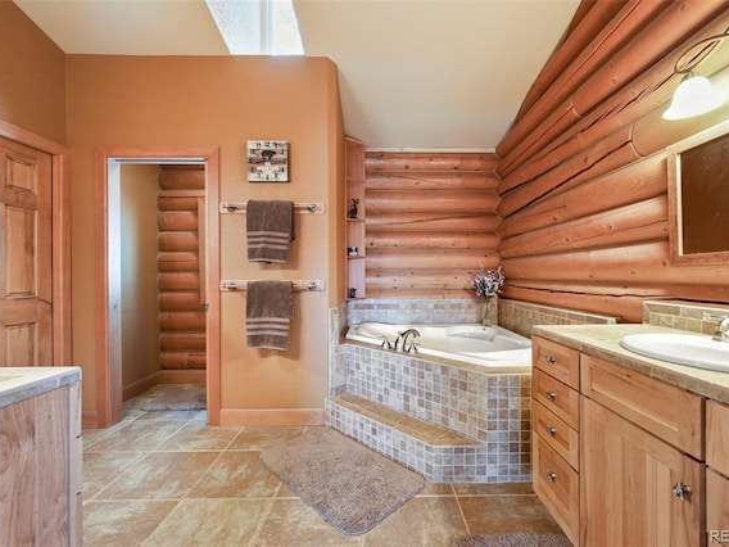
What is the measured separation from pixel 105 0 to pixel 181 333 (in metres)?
2.90

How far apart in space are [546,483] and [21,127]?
374 centimetres

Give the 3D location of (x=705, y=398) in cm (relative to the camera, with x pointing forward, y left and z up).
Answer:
(72, -81, -30)

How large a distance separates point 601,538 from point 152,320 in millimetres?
4015

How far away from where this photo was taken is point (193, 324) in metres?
3.74

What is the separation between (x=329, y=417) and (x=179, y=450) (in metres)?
1.01

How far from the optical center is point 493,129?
3.15m

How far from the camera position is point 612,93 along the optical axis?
179 centimetres

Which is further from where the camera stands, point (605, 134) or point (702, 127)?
point (605, 134)

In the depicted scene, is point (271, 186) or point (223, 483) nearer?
point (223, 483)

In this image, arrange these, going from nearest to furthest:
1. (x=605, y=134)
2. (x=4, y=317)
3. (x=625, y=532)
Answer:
(x=625, y=532) < (x=605, y=134) < (x=4, y=317)

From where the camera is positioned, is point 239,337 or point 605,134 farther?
point 239,337

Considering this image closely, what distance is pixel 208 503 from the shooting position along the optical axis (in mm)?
1744

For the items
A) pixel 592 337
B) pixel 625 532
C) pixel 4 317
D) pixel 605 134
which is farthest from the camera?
pixel 4 317

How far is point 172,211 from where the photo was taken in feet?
12.1

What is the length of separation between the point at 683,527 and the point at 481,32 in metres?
2.77

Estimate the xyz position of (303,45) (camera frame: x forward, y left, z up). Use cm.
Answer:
(247, 45, 171)

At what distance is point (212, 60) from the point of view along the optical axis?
2.62 m

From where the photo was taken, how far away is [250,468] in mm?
2042

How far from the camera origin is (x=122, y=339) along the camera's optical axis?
3.16m

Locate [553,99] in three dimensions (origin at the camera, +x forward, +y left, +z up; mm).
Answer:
(2331, -1408, 1289)

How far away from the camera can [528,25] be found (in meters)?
2.18

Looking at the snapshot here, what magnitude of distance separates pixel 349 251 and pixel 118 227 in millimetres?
1942
